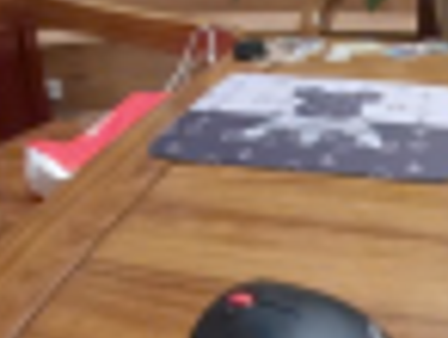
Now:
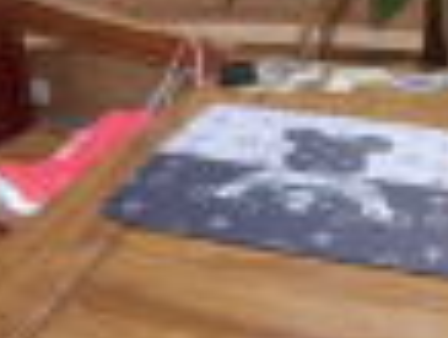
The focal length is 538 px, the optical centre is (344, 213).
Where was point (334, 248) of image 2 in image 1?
[336, 167]
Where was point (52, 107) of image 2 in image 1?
[65, 102]
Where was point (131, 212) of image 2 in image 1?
[173, 152]
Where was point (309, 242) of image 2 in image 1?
[317, 164]
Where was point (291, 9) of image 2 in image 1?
out of view
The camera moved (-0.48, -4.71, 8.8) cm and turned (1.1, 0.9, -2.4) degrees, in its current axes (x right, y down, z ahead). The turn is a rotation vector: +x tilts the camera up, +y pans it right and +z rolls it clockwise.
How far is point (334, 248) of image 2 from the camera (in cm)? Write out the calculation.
In image 1: (336, 167)
Lens distortion: small
Without the rotation = (336, 167) rotated by (-1.1, -0.9, 2.4) degrees = (329, 177)
Parallax in y = 177 - 248 = -71 px
Pixels from centre = 177 - 213 = -36 px
Depth = (focal length × move down - pixels from centre × move ahead) / parallax = (538 × (-4.71) - (-36) × 8.8) / (-71) = (-2533.98 - (-316.8)) / (-71) = -2217.18 / (-71) = 31.2 cm
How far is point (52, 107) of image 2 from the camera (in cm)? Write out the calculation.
In image 1: (65, 102)
Lens distortion: too large to triangulate
Depth by eye ≈ 199.3 cm
